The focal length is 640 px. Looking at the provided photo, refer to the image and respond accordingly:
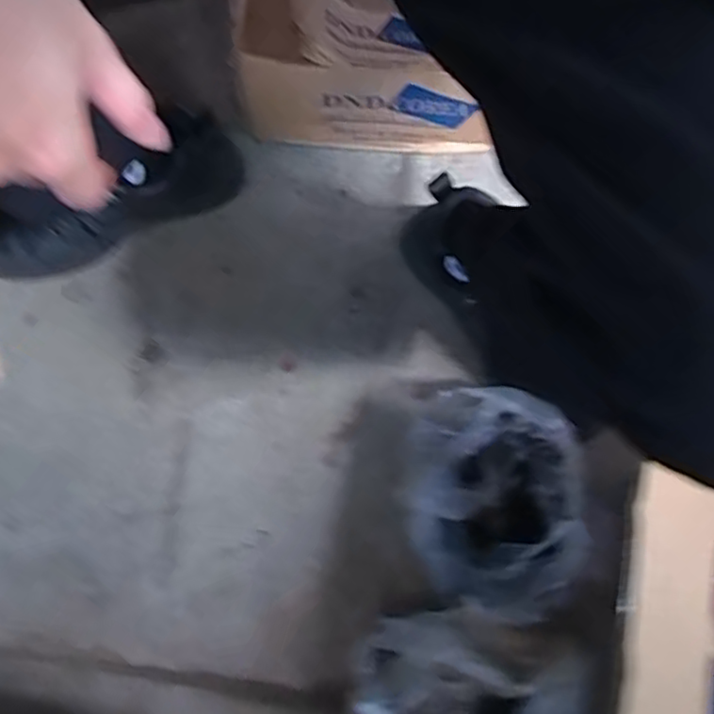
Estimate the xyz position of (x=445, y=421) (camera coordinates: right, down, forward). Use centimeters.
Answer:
(8.3, 6.1, 60.5)

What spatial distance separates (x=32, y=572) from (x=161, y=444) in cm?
17.2

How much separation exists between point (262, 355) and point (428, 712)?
37.1 cm

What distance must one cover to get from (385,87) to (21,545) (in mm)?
567

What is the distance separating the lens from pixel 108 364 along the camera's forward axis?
672 mm

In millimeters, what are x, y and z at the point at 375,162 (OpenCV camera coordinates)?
(20, -211, 696)

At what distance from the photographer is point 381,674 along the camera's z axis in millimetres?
572

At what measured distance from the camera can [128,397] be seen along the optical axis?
663 mm

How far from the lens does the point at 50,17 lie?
0.219 metres

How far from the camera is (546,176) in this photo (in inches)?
13.60

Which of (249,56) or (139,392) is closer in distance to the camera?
(249,56)

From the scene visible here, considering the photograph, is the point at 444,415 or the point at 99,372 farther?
the point at 99,372

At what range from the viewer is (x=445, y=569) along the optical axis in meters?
0.575

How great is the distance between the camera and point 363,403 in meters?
0.641

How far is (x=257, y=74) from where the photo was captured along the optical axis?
0.593 meters

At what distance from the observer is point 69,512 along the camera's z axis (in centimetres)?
63.7

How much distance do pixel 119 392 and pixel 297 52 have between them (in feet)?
1.238

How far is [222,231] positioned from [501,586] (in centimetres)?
45.0

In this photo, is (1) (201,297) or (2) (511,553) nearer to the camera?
(2) (511,553)

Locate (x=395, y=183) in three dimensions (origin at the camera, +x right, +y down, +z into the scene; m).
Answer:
(0.041, -0.187, 0.690)

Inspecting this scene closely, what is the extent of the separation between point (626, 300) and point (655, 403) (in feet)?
0.177
